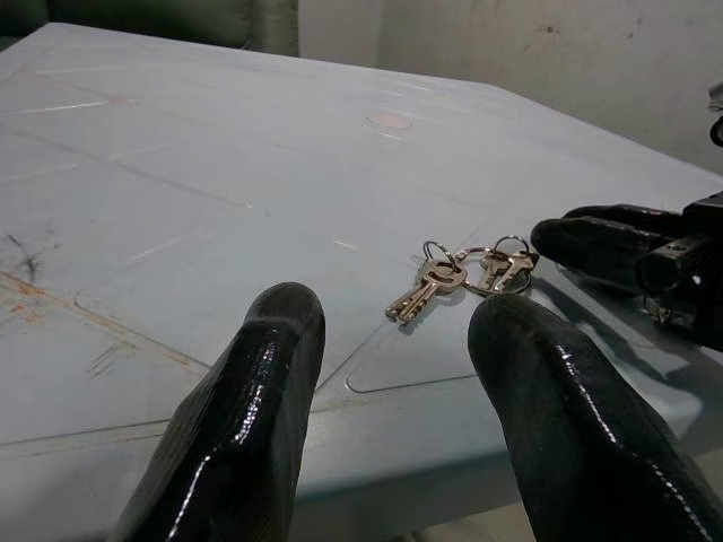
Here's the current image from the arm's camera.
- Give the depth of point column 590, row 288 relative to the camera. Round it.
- 0.25 meters
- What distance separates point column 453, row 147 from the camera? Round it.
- 0.46 meters
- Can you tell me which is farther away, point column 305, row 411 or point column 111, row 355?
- point column 111, row 355
